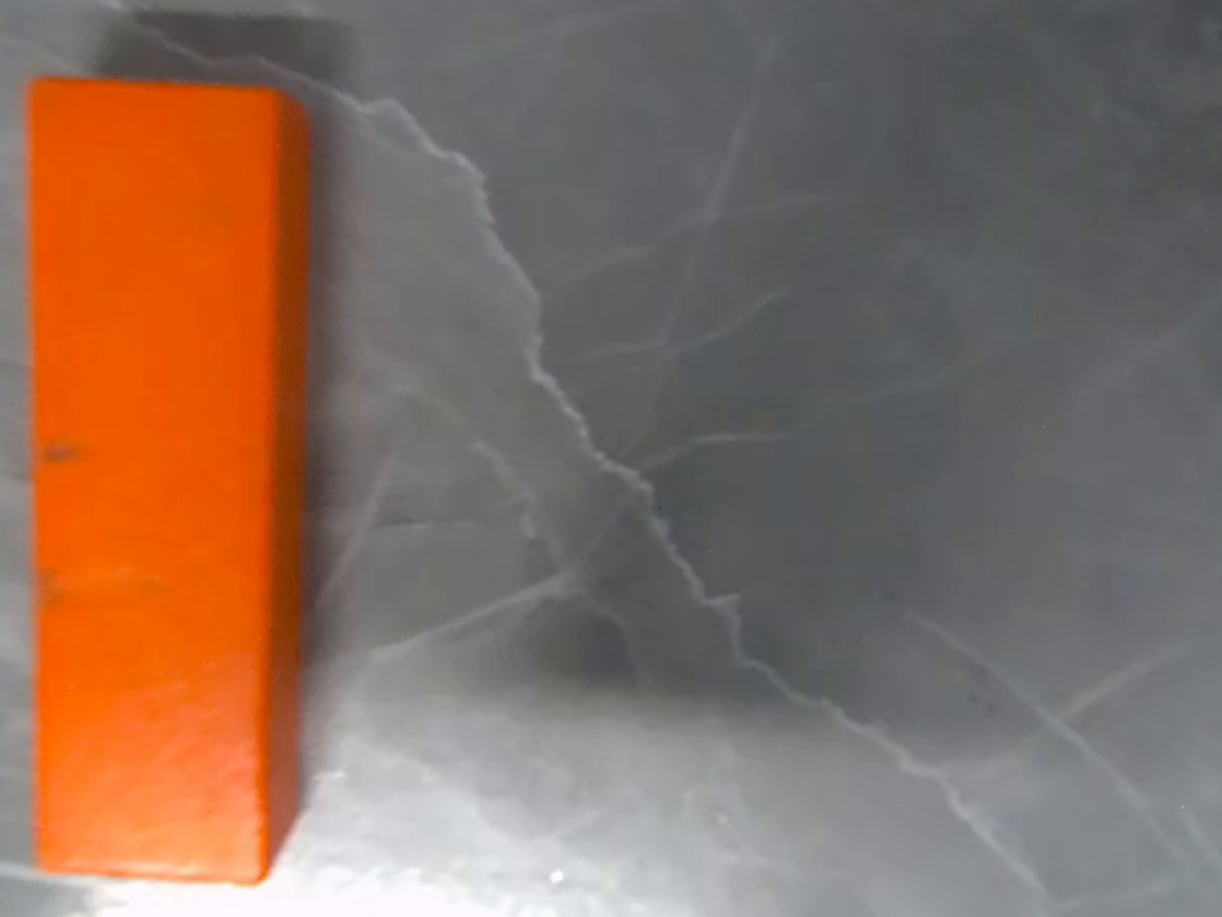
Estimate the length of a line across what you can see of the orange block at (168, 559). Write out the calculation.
Actual size ≈ 8.9 cm
Endpoints: (168, 85), (168, 878)
Size in the image = 878 - 85 = 793 px
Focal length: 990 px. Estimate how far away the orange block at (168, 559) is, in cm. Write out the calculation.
Depth = focal length · actual size / size in the image = 990 · 8.9 / 793 = 11.1 cm
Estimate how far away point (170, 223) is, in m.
0.114
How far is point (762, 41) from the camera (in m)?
0.123
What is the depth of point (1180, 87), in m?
0.122
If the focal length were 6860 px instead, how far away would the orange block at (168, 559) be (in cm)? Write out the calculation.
Depth = focal length · actual size / size in the image = 6860 · 8.9 / 793 = 77.0 cm
